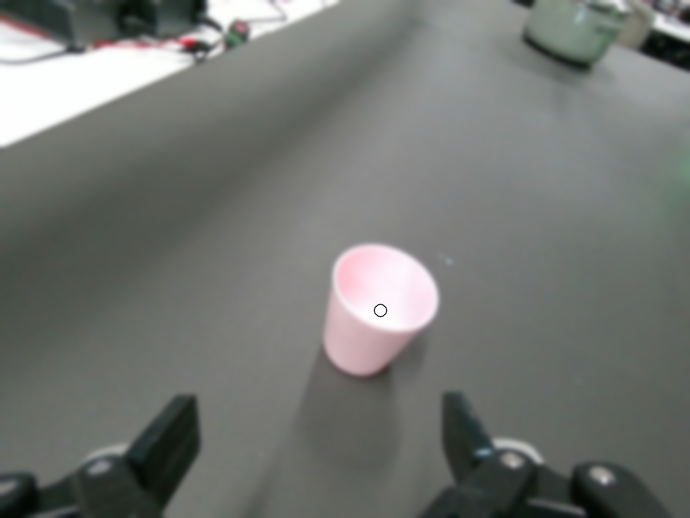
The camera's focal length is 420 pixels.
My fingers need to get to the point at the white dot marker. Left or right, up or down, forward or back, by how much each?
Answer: right 1.4 in; up 0.4 in; forward 6.5 in
